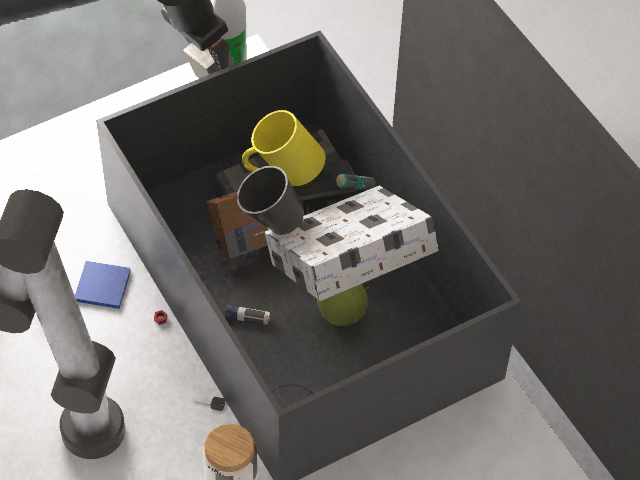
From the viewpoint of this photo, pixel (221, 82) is 271 centimeters away.
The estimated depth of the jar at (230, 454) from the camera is 238 centimeters.
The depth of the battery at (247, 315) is 267 centimeters.
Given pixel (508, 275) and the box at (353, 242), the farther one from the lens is pixel (508, 275).
